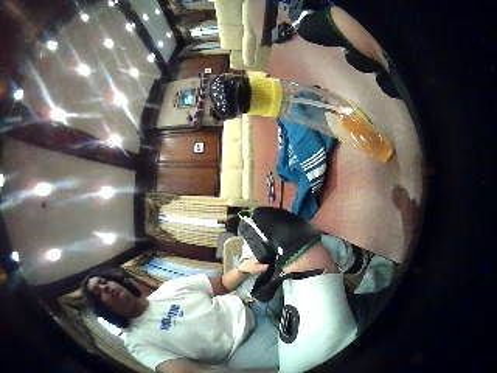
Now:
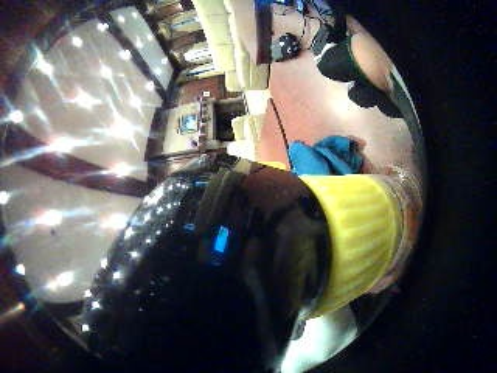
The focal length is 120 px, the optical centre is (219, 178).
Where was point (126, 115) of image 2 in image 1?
[124, 88]
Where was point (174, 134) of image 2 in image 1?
[171, 108]
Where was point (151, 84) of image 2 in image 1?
[152, 57]
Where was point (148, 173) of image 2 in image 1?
[141, 145]
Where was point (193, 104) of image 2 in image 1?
[193, 80]
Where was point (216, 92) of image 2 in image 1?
[218, 70]
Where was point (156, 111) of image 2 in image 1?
[154, 84]
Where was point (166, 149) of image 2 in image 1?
[162, 123]
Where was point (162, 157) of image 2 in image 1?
[156, 130]
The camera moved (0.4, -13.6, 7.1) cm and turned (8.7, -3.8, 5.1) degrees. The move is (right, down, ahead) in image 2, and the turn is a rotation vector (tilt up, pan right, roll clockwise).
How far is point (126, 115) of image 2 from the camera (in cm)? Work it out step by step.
In image 1: (124, 88)
Lens distortion: too large to triangulate
Depth ≈ 295.0 cm
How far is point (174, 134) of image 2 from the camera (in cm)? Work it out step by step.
In image 1: (171, 108)
Lens distortion: too large to triangulate
Depth ≈ 410.7 cm
